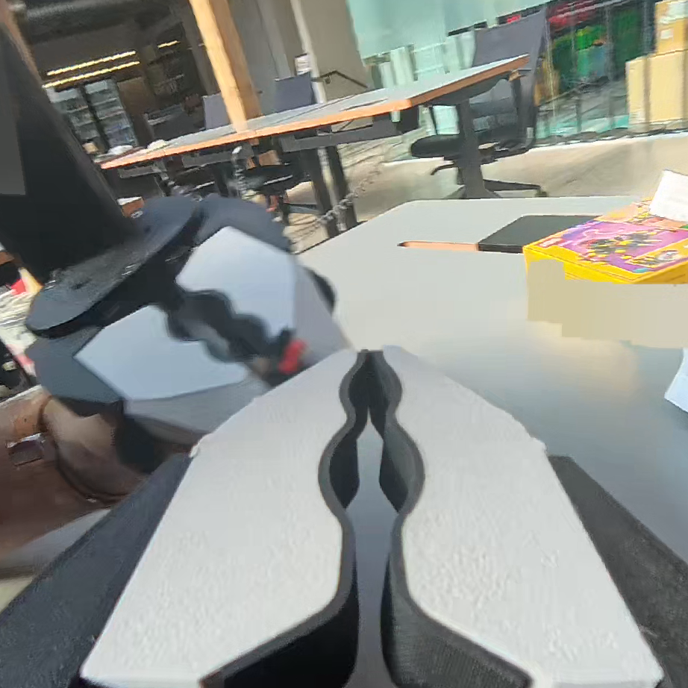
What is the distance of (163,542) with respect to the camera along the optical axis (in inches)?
3.06

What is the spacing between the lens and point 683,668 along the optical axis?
0.196ft

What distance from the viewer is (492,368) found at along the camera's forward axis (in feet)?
1.43

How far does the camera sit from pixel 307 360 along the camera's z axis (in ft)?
0.49

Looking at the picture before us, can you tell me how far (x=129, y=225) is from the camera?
244mm

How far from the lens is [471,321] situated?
20.36 inches

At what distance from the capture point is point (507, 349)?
1.490 feet

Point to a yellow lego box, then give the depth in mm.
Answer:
[611, 254], 444 mm

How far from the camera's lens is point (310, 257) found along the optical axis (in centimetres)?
84.6
